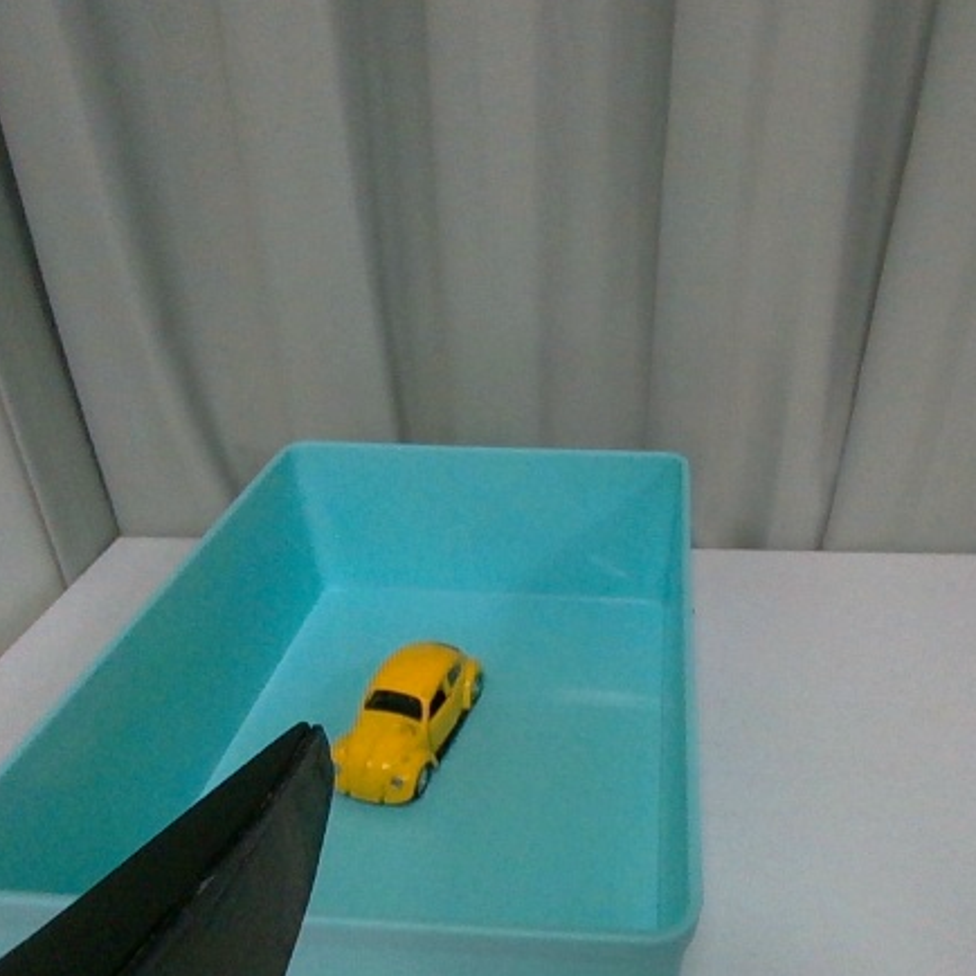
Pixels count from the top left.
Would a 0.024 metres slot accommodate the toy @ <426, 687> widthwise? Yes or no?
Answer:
No
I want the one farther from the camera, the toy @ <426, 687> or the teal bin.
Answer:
The teal bin
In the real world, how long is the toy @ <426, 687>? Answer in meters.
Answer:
0.080 metres
